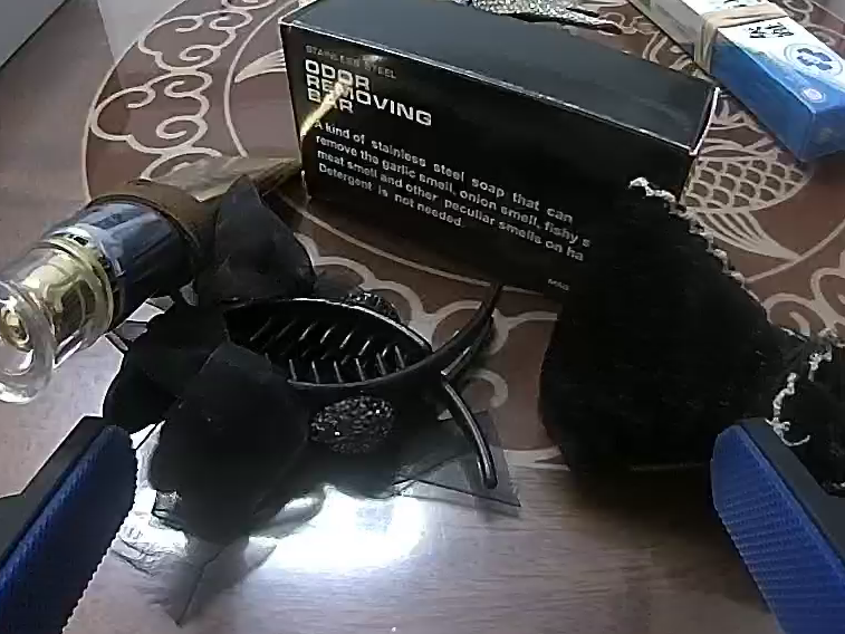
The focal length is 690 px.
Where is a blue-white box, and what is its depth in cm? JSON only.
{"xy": [817, 105], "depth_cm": 23.1}
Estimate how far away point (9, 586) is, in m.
0.063
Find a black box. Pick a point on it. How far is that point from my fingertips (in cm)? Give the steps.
Where the fingertips would meet: pixel (417, 404), depth ≈ 13.1 cm
Black box: pixel (482, 135), depth ≈ 18.0 cm
Ahead = object depth - fingertip depth = 18.0 - 13.1 = 4.9 cm
Right of the fingertips ≈ 1.7 cm
Down from the fingertips ≈ -5.8 cm
Distance = √(ahead² + right² + down²) = √(4.9² + 1.7² + (-5.8)²) = 7.8 cm
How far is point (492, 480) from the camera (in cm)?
15.3
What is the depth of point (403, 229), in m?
0.217
